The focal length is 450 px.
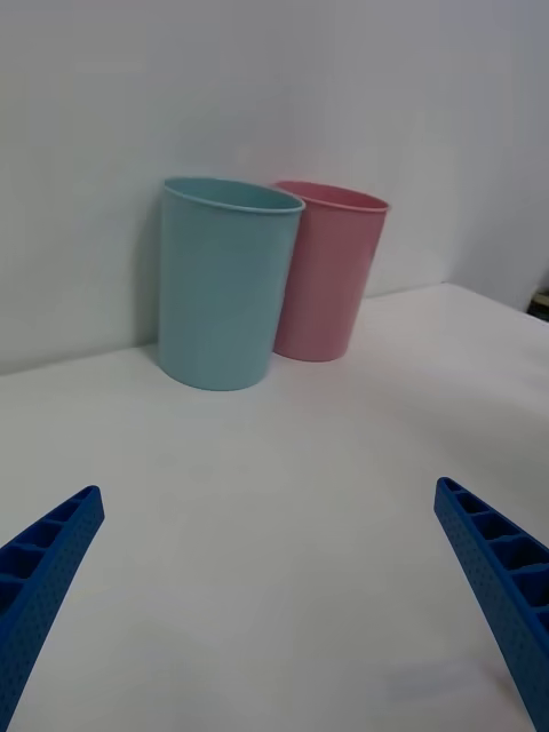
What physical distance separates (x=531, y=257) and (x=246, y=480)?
1368 mm

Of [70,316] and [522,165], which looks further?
[522,165]

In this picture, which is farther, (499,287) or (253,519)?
(499,287)

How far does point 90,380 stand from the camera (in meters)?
0.534

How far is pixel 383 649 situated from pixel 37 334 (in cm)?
47.8

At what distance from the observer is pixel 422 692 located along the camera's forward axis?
293 millimetres

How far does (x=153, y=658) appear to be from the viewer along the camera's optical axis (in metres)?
0.286

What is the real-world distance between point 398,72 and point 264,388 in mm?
532

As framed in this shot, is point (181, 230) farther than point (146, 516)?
Yes

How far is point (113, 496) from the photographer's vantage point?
39.1 cm

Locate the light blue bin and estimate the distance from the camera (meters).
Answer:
(225, 284), 0.483 meters

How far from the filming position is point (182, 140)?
52.5cm

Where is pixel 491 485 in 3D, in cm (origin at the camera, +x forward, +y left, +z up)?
(48.3, -23.6, -12.7)

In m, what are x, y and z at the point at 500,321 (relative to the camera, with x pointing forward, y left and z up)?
(0.938, -0.477, 0.097)

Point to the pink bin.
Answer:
(329,269)

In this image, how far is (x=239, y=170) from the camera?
1.948 feet

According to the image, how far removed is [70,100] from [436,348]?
24.76 inches

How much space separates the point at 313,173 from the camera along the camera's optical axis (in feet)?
2.222

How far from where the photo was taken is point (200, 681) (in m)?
0.279
